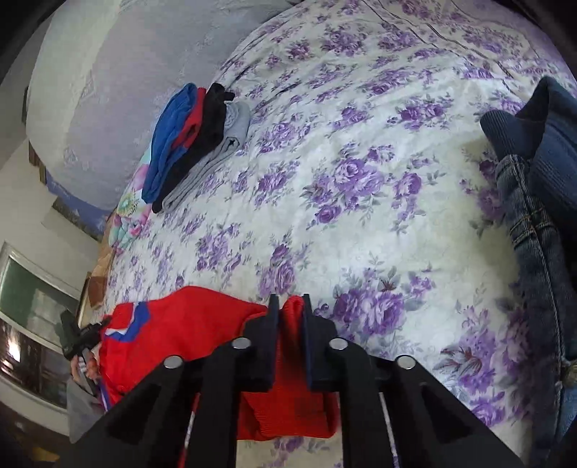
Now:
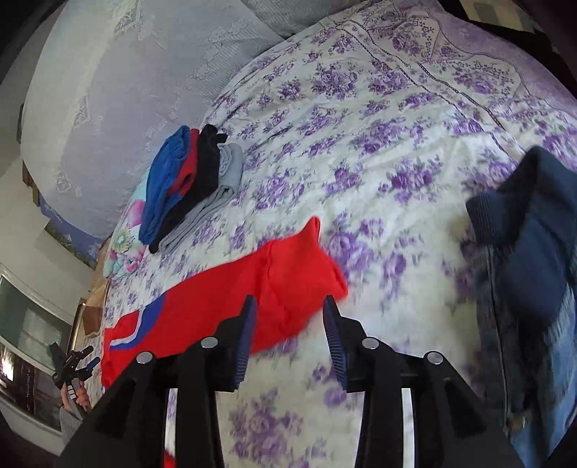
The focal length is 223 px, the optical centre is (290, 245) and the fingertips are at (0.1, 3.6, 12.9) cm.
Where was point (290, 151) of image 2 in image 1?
[297, 101]
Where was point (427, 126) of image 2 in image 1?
[436, 70]
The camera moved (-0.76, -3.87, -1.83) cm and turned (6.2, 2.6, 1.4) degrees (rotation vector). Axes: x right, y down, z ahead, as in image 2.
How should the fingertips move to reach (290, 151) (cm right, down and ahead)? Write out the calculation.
In image 1: (297, 101)
Lens distortion: too large to triangulate
Estimated depth ≈ 32.2 cm
Right of the camera ≈ 0.0 cm
Down from the camera ≈ -14.5 cm
From the fingertips = (right, down, depth) − fingertips = (0.0, -14.5, 32.2) − (0.1, 3.6, 12.9) = (-0.1, -18.1, 19.3) cm
If I closed now, would that point be between the fingertips? no
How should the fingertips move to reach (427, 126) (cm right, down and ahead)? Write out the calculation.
In image 1: (436, 70)
Lens distortion: too large to triangulate
Estimated depth ≈ 18.1 cm
Right of the camera ≈ 14.8 cm
Down from the camera ≈ -12.9 cm
From the fingertips = (right, down, depth) − fingertips = (14.8, -12.9, 18.1) − (0.1, 3.6, 12.9) = (14.7, -16.5, 5.2) cm
If I closed now, would that point be between the fingertips? no
